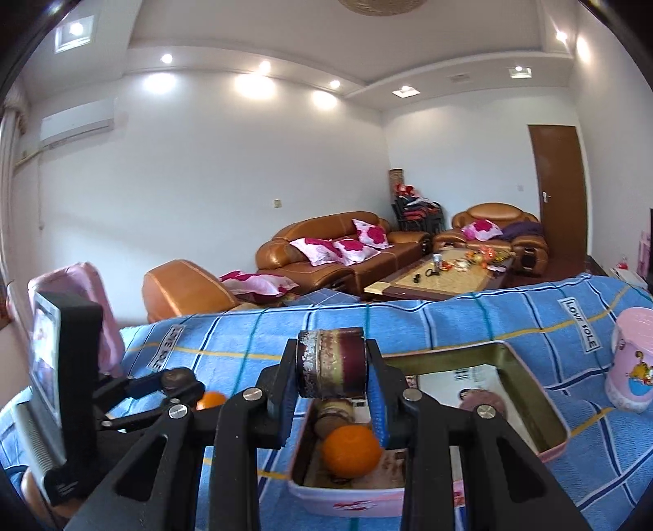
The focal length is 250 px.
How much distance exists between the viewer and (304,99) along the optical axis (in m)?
2.760

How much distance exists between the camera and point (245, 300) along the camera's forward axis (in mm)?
1399

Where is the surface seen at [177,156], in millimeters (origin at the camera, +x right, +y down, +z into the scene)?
(-1427, -1175, 1833)

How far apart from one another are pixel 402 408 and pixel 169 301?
1157 mm

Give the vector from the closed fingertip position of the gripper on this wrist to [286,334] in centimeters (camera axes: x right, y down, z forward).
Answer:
(-5.8, 3.4, 19.8)

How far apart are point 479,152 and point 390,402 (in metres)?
4.339

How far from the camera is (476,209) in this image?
10.322 feet

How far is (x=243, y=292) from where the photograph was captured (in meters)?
1.387

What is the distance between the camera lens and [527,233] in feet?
7.727

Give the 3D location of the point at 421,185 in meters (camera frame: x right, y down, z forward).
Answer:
(1.597, -1.651, 3.903)

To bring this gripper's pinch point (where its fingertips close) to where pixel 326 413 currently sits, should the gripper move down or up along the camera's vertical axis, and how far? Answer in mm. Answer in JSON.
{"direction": "down", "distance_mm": 78}

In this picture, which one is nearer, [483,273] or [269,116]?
[483,273]

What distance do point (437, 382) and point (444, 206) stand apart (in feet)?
13.688

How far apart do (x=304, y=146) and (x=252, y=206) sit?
1.112m

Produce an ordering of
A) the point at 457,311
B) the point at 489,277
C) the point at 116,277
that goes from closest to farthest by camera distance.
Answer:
the point at 457,311, the point at 489,277, the point at 116,277

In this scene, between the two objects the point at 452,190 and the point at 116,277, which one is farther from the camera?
the point at 452,190

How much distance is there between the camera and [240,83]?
210.4 cm

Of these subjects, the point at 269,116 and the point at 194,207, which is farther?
the point at 269,116

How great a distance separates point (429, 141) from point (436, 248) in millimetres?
2058

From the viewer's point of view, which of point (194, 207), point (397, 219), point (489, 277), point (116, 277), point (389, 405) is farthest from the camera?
point (397, 219)

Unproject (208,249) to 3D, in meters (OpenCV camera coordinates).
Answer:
(-1.154, -0.302, 2.188)

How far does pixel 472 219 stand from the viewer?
3.147 meters

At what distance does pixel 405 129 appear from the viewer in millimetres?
3768

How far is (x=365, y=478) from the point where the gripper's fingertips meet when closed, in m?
0.124

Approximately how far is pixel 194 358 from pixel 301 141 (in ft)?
10.271

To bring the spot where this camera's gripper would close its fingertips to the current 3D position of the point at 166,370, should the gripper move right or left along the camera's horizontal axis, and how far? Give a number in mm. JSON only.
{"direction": "left", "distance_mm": 150}

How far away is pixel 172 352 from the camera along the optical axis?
0.327 m
